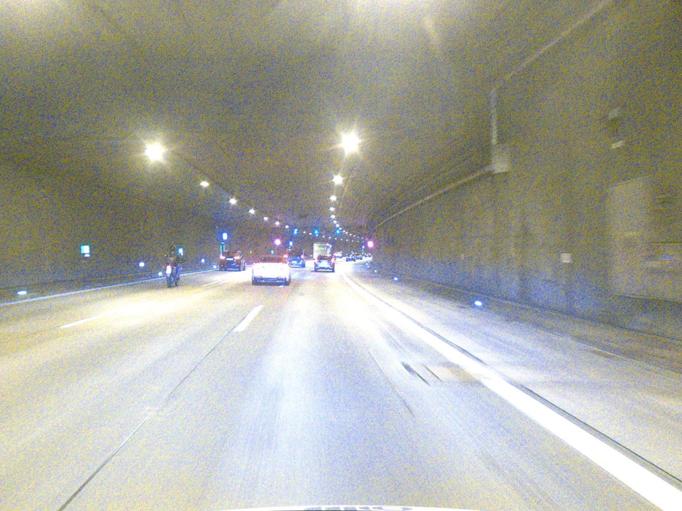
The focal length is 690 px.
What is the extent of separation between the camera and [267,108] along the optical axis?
21278 mm

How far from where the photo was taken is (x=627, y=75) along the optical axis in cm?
1303

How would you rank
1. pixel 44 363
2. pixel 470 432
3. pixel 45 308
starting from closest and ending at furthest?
pixel 470 432, pixel 44 363, pixel 45 308

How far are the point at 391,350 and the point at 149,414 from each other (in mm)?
5230

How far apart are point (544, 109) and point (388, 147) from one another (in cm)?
820

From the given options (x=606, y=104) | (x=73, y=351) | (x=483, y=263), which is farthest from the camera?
(x=483, y=263)

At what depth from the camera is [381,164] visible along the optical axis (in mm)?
29296

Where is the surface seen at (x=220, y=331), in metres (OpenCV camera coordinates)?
(-2.36, 1.40, 13.36)

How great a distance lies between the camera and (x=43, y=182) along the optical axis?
25999 mm

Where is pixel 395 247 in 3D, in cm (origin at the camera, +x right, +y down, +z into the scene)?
(401, -57, 5101)

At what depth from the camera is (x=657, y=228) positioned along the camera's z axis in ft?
39.2

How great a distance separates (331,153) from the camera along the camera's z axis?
25751 millimetres

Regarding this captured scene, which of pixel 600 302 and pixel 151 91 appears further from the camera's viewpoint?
pixel 151 91

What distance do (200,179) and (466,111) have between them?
16119 mm

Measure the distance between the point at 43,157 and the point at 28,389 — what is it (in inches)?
744

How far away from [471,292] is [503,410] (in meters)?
19.0

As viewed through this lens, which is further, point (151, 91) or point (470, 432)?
point (151, 91)

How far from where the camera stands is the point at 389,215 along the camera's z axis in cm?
5334

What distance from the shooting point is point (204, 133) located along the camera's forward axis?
2124cm

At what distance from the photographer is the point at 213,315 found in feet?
54.7

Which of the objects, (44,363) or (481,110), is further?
(481,110)

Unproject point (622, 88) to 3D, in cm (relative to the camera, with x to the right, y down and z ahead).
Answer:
(533, -302, 1316)

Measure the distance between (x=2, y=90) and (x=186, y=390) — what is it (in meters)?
17.1
